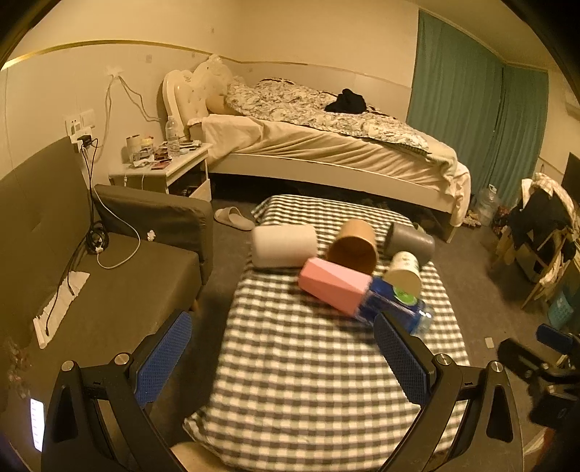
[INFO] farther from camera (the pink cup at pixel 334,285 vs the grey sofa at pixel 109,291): the grey sofa
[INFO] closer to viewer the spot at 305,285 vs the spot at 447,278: the spot at 305,285
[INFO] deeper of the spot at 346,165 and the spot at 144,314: the spot at 346,165
